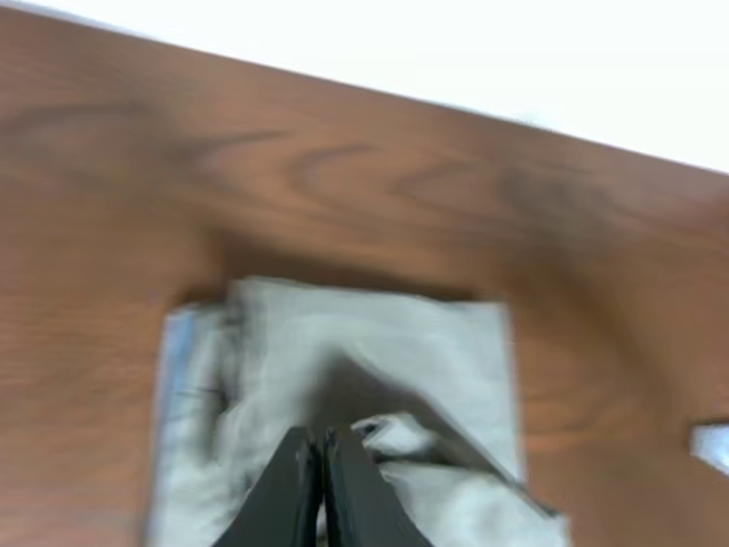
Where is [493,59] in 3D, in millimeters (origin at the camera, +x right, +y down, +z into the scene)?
(119, -199, 474)

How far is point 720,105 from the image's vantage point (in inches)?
24.15

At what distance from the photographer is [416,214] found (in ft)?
1.528

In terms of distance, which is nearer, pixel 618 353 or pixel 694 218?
pixel 618 353

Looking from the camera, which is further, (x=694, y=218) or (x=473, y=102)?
(x=694, y=218)

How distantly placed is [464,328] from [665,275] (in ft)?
1.253

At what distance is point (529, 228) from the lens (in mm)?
541

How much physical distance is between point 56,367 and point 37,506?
7.6cm

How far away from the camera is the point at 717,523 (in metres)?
0.555

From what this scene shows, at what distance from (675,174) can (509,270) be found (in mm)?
400

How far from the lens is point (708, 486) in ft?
1.858

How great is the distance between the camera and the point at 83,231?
31.2cm

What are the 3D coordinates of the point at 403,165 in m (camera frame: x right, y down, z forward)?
(0.035, -0.101, 0.475)

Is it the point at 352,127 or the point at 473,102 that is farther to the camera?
the point at 473,102

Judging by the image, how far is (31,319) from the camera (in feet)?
0.927

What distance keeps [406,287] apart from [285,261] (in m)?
0.111

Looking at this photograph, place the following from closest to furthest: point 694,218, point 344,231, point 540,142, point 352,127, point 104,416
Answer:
point 104,416, point 344,231, point 352,127, point 540,142, point 694,218

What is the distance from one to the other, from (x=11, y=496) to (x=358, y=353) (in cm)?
22.1

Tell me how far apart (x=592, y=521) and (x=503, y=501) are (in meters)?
0.265

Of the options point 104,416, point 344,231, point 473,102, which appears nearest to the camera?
point 104,416

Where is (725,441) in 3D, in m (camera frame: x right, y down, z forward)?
(0.167, 0.078, 0.246)

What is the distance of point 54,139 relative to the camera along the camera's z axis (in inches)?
12.53

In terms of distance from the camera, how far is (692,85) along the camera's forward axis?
0.565 m
